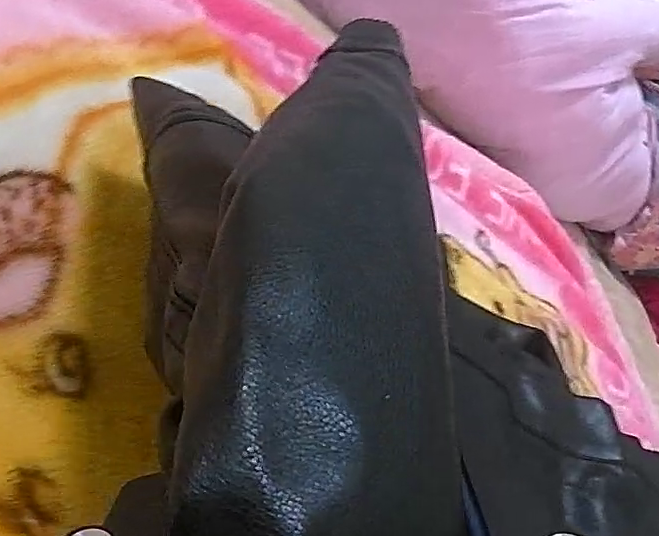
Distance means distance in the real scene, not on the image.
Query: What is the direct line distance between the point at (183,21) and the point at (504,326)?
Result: about 29.8 cm
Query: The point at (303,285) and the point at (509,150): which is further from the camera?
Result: the point at (509,150)
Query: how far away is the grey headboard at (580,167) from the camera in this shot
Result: grey headboard not visible
